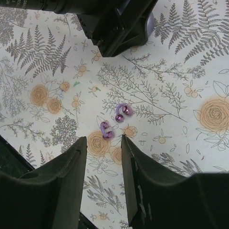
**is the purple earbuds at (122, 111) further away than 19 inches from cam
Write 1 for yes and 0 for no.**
0

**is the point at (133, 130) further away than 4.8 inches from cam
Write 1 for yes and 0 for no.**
1

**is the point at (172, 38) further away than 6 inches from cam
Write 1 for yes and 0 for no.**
1

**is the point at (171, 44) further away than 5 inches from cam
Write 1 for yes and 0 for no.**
1

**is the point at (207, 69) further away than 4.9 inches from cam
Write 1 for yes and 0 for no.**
1

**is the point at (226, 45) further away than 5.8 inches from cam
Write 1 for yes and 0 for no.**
1

